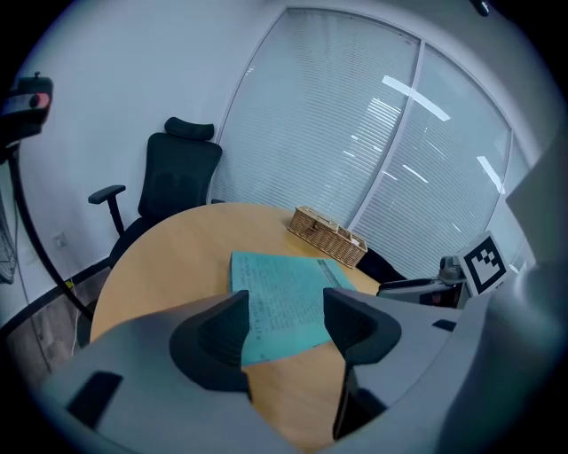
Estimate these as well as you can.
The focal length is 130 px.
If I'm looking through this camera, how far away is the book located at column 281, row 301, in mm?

174 millimeters

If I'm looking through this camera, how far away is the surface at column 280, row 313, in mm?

156 millimeters

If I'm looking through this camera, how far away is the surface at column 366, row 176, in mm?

651 millimeters

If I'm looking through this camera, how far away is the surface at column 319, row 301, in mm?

197 millimeters

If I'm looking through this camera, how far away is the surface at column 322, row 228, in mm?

464 millimeters

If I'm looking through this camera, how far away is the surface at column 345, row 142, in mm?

623 millimeters

